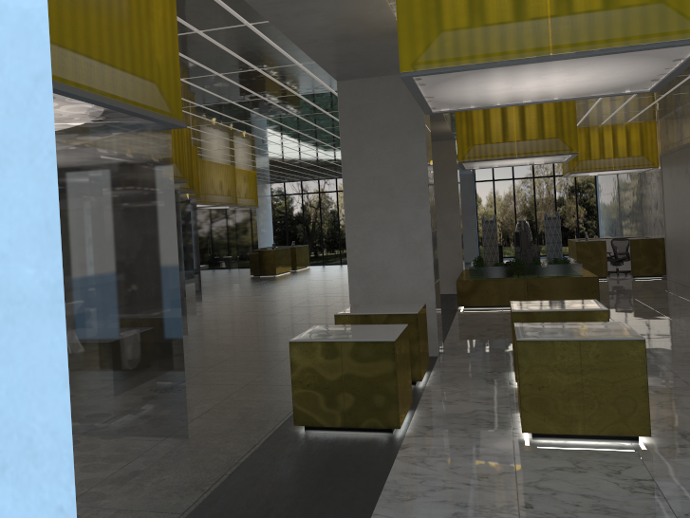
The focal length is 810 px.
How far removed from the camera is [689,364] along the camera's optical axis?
14.3 metres

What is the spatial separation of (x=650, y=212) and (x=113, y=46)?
31309 mm

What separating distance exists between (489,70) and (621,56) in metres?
1.31

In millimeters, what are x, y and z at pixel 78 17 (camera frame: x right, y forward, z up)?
(-2480, 7254, 2274)

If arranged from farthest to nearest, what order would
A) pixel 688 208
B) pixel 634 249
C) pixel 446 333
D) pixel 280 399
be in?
pixel 634 249 → pixel 688 208 → pixel 446 333 → pixel 280 399

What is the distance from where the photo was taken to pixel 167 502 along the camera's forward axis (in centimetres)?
755

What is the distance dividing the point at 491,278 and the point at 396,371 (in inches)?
577

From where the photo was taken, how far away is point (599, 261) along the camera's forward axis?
1308 inches

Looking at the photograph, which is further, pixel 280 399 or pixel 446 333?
pixel 446 333

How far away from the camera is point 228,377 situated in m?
14.1

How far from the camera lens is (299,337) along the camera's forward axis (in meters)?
10.3

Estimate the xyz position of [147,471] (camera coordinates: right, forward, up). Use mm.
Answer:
(-2115, 8518, -2287)

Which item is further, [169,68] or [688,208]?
[688,208]

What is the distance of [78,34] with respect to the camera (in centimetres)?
724

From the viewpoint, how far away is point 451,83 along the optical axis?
990 centimetres

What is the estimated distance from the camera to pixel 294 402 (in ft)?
33.1

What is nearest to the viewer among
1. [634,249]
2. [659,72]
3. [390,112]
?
[659,72]

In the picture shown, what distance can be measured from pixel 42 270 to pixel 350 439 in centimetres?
923

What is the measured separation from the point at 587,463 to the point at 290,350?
3.44 metres

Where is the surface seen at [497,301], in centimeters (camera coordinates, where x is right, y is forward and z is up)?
(413, 2374, -116)

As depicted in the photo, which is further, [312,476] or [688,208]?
[688,208]

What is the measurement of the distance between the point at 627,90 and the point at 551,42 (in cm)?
334

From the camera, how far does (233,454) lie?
9.16 m
